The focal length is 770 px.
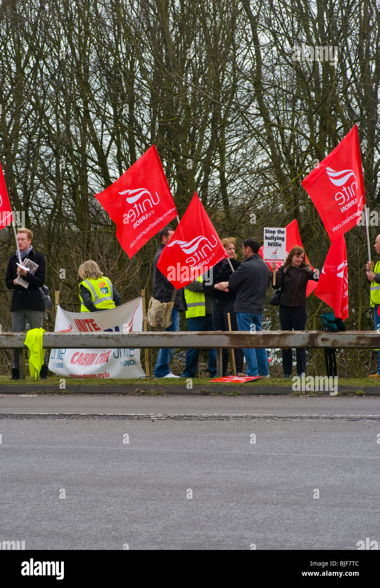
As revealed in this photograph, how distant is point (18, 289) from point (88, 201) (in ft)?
31.6

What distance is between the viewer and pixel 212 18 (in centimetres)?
1906

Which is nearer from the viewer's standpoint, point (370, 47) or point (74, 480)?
point (74, 480)

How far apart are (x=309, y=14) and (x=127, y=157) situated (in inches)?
236

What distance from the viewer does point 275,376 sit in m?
18.4

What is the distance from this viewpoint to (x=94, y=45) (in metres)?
20.3

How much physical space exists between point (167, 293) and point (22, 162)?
33.2ft

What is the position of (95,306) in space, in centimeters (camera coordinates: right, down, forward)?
(-153, 19, 1242)

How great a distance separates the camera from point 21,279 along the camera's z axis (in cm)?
1150

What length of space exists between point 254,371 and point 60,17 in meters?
13.2

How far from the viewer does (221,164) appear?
19234mm

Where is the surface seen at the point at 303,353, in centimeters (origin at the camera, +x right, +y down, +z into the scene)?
(169, 89, 1149)

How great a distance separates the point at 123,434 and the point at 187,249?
467cm

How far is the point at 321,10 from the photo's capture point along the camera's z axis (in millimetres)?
17891

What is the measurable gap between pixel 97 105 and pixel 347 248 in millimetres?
7557

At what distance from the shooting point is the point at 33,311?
11742mm

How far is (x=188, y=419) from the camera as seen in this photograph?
8.07 m

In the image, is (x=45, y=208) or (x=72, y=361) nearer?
(x=72, y=361)

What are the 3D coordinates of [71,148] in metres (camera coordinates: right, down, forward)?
(-3.16, -3.89, 20.56)

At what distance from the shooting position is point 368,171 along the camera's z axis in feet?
60.4
